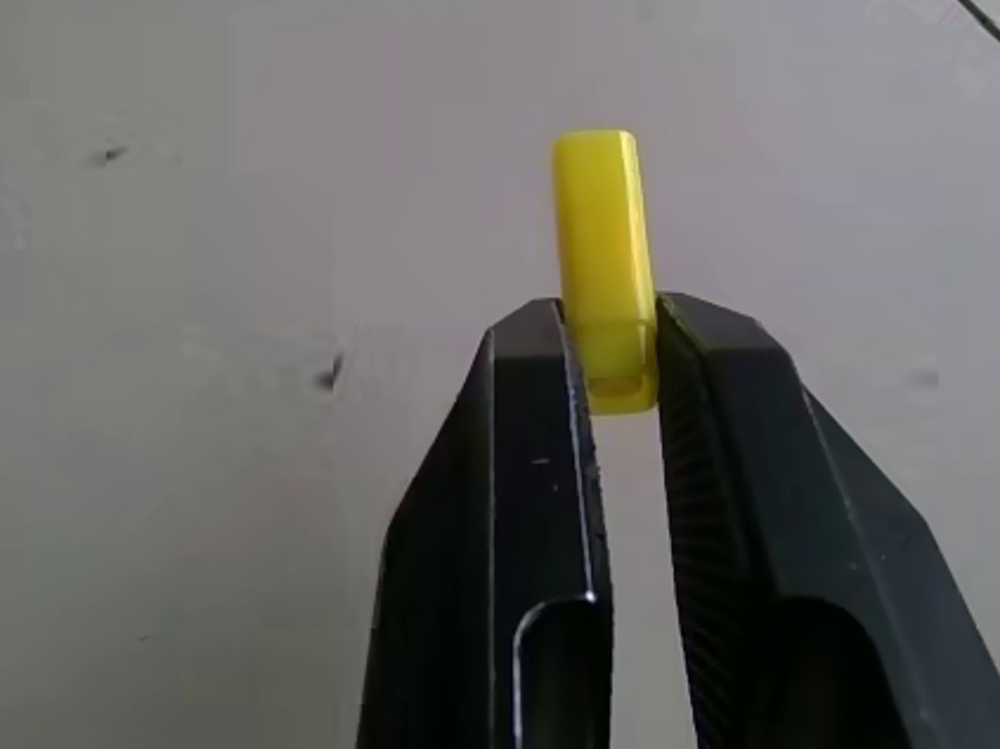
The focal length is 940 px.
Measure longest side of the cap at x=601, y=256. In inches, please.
I'd put the cap at x=601, y=256 at 1.2 in.

